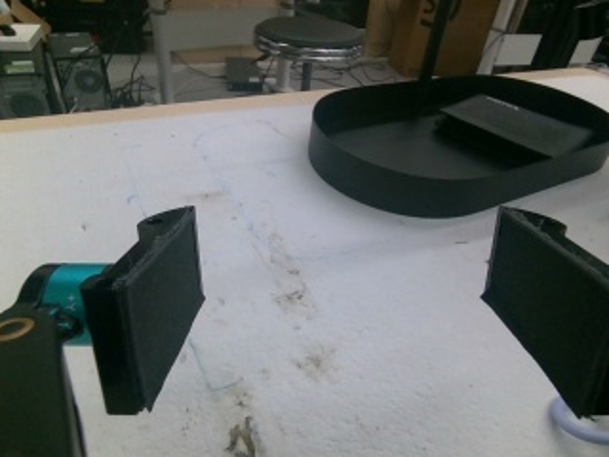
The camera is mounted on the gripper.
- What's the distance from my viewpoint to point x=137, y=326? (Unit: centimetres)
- 7.2 cm
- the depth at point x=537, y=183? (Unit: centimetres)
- 29.9 cm
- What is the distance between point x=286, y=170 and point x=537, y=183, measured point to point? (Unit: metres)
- 0.184 m
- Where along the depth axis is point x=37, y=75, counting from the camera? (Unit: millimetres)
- 1175 mm
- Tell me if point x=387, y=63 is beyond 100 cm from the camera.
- yes
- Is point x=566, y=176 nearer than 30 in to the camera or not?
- yes
